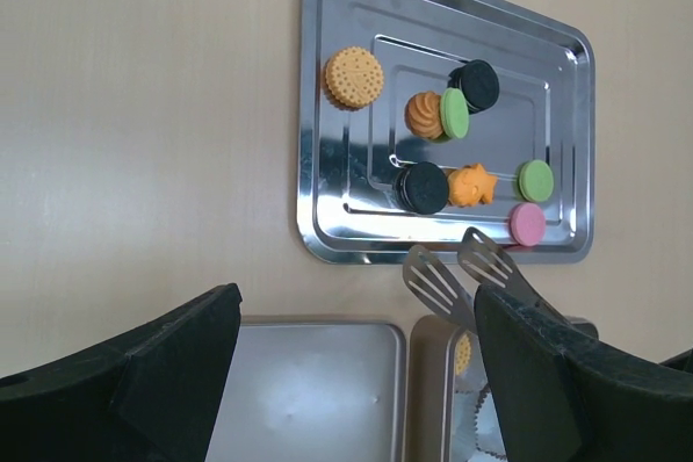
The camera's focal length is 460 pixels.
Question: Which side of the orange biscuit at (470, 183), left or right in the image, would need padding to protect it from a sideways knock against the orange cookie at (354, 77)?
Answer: Left

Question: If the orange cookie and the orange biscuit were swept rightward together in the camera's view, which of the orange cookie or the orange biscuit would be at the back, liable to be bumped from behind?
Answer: The orange cookie

